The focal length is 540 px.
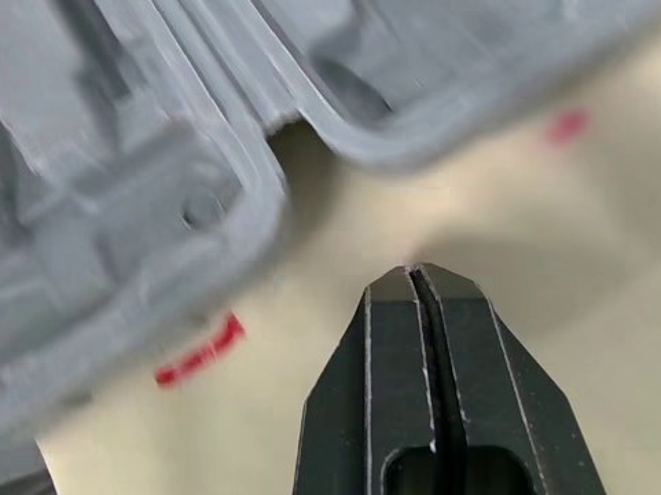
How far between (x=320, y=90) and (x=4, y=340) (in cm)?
7.2

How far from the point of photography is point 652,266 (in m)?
0.09

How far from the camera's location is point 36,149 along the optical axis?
0.11m

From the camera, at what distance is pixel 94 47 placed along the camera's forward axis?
0.355 feet

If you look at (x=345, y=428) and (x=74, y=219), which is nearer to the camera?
(x=345, y=428)

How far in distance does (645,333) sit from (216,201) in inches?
3.07

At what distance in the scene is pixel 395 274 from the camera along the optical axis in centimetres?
9.6

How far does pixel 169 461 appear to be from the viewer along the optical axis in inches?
3.91

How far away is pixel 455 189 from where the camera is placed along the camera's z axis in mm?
101

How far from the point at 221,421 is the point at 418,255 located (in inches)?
1.85

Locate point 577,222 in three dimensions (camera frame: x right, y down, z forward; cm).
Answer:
(4.4, -0.5, 9.4)

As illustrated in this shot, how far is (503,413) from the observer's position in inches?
2.35

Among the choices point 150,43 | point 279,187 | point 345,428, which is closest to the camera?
point 345,428

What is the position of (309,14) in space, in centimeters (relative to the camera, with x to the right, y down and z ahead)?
(-0.4, -4.2, 9.9)

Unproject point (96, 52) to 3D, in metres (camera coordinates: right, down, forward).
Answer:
(-0.045, -0.038, 0.108)

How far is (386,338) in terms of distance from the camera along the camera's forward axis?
0.238 feet

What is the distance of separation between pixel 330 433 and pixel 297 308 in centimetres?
4.3

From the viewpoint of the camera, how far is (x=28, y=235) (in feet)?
0.34

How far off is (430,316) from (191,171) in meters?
0.05

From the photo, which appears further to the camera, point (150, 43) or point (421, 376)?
point (150, 43)

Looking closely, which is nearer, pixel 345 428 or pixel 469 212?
pixel 345 428

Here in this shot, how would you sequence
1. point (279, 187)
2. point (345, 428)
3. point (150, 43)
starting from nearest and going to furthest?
point (345, 428), point (279, 187), point (150, 43)

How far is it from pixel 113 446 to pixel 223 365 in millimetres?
25
